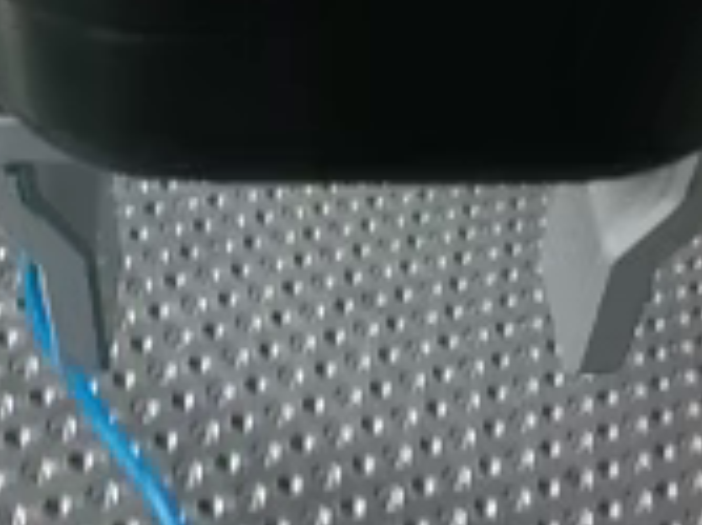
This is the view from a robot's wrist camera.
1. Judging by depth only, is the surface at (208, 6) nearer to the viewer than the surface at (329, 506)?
Yes
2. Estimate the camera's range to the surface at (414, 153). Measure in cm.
Approx. 9.3 cm
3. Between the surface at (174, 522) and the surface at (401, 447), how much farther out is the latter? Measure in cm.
Approx. 5.8 cm
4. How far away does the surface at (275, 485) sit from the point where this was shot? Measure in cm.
Approx. 38.1 cm
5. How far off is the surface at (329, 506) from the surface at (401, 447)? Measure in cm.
Approx. 4.2 cm
